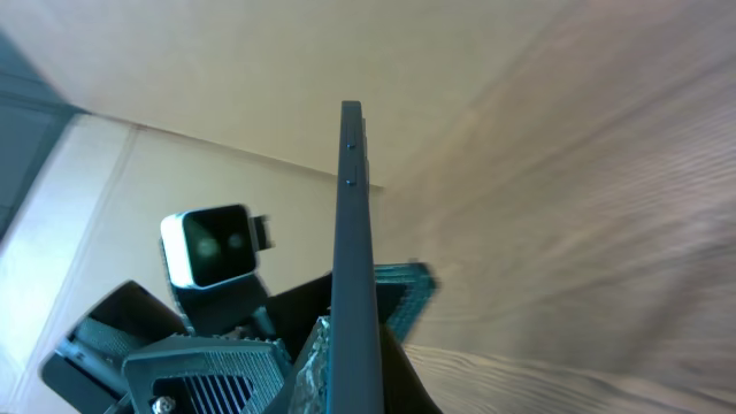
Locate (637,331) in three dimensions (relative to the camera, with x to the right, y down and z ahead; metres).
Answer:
(0.200, 0.093, 0.271)

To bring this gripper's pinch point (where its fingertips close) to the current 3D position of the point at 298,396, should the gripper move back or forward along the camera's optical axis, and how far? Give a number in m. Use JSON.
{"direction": "back", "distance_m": 0.034}

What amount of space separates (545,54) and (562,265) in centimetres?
24.8

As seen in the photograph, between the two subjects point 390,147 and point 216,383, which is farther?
point 390,147

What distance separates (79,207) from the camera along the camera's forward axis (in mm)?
765

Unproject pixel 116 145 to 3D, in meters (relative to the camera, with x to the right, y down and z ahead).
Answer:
(-0.546, -0.132, 0.816)

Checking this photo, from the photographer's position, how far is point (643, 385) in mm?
260

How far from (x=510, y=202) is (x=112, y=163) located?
31.98 inches

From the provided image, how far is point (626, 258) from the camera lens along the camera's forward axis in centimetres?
29.0

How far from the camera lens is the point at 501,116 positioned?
498mm

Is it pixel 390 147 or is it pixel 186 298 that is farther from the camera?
pixel 390 147

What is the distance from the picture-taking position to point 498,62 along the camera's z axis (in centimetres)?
50.6

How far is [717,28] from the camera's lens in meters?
0.260

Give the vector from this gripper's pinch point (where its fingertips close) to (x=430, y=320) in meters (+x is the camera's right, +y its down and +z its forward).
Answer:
(0.103, 0.144, 0.485)

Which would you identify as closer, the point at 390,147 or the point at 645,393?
the point at 645,393

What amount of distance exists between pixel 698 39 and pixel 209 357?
1.218ft

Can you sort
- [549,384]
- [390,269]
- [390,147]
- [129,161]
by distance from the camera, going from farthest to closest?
[129,161], [390,147], [549,384], [390,269]

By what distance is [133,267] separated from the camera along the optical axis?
0.785m

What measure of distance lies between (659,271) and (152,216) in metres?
0.877

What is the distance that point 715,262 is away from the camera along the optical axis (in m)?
0.233

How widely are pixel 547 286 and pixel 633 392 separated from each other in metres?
0.112

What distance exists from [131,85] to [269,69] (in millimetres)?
320

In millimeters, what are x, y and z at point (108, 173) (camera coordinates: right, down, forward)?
(-553, -70, 799)

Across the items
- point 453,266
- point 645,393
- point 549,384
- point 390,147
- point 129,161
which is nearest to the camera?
point 645,393

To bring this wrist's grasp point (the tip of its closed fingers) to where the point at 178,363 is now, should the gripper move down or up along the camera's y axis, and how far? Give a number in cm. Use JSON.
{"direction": "down", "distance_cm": 2.3}

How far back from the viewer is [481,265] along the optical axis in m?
0.478

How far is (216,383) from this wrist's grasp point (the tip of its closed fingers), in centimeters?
6.9
